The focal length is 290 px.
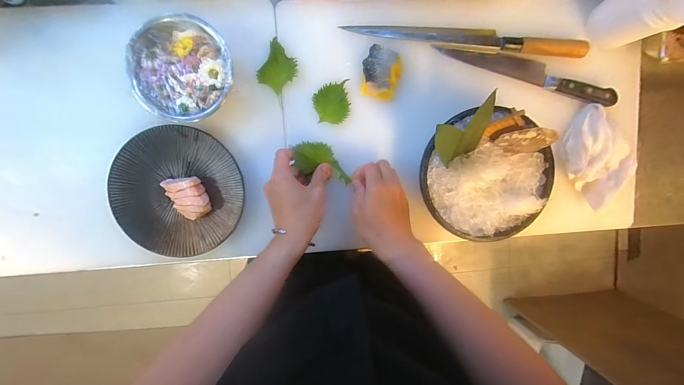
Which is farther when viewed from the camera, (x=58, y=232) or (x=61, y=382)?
(x=61, y=382)

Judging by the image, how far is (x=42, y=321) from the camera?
4.396 ft

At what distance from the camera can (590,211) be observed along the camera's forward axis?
1.606ft

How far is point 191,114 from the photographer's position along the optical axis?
41.1 cm

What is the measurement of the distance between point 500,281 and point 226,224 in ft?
4.709

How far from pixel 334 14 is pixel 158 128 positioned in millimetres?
318

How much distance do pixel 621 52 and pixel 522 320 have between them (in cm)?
131.9

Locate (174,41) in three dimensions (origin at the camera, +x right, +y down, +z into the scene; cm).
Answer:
(-23.0, -20.8, 40.3)

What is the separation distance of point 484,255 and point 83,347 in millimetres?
1961

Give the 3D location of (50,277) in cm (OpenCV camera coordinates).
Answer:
(-130.5, 38.1, 131.2)

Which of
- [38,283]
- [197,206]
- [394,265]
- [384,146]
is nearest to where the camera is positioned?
[394,265]

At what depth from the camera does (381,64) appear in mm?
450

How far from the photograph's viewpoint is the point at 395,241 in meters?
0.391

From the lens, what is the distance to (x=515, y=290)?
1.436 meters

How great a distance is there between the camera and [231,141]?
0.448 m

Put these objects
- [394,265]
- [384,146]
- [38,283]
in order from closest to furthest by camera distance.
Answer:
[394,265] < [384,146] < [38,283]

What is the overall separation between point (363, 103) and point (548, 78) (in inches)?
11.92

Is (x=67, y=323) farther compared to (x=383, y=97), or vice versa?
(x=67, y=323)

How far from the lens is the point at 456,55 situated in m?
0.468

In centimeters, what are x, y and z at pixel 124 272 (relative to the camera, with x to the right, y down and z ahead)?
(-102.3, 37.7, 137.7)

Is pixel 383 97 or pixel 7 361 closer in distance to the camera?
pixel 383 97

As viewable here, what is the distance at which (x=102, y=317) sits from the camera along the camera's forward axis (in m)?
1.344

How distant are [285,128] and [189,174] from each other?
0.542ft
